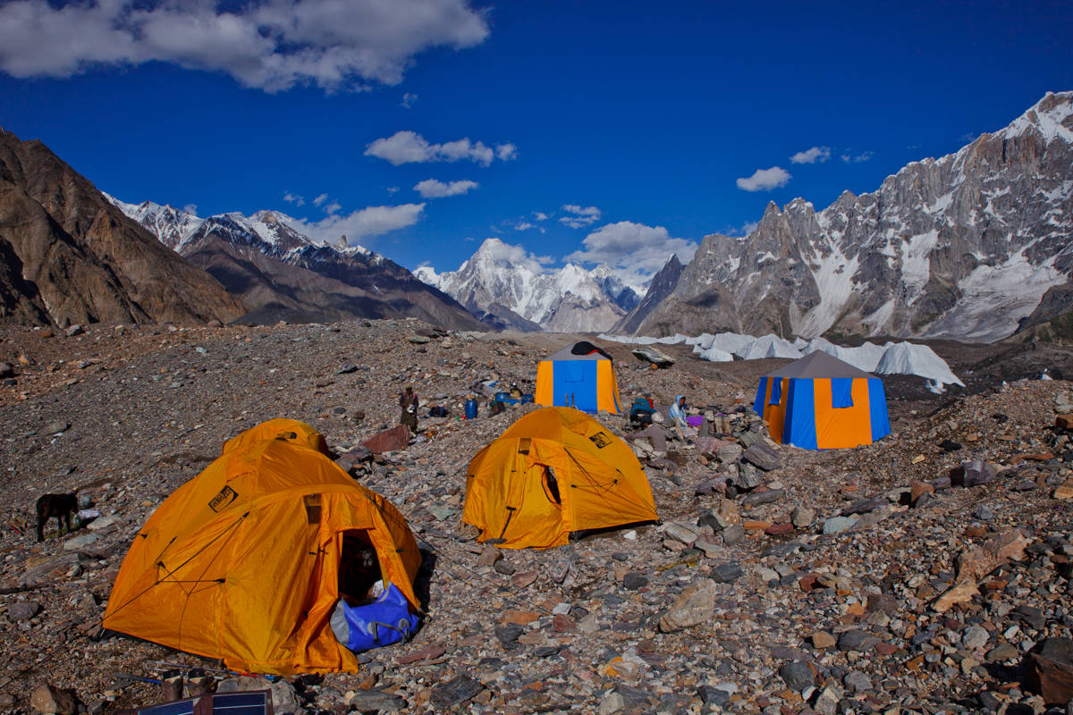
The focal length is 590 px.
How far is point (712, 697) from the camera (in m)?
5.352
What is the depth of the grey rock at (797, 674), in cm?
539.8
